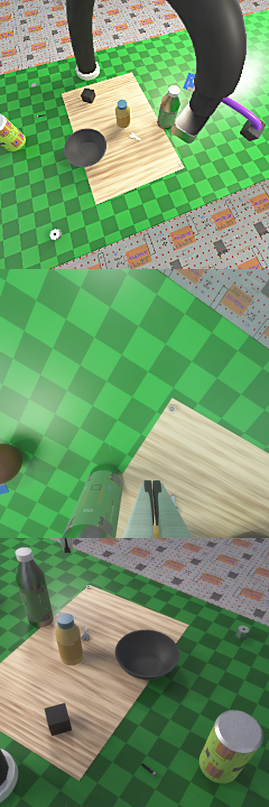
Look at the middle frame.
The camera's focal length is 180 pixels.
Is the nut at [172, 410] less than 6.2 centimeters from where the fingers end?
no
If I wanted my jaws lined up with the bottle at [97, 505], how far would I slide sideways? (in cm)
left: 5.7
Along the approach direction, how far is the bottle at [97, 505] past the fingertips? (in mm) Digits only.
42
